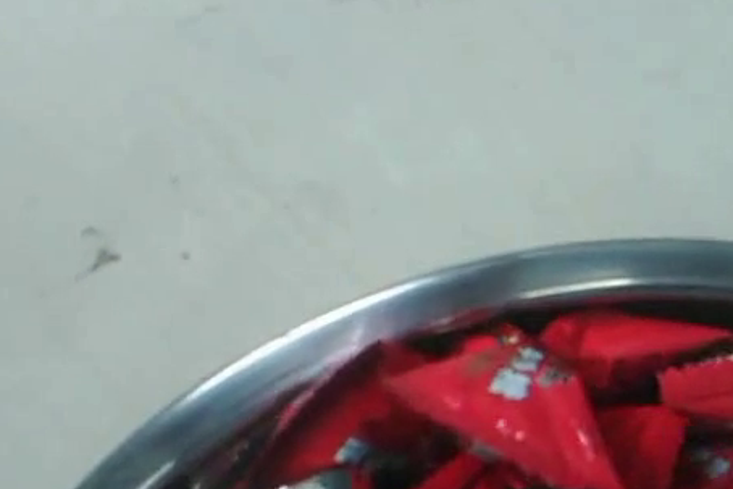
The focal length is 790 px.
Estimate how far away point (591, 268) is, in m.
0.116
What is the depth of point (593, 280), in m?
0.117
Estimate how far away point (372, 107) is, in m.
0.144
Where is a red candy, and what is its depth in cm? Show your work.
Pixel: (501, 392)
Edges: (501, 454), (554, 362)
Apparent span = sqrt((554 - 501)**2 + (454 - 362)**2) = 106 px
True span ~ 1.5 cm
Distance from the camera = focal length * true span / apparent span = 790 * 1.5 / 106 = 11.2 cm
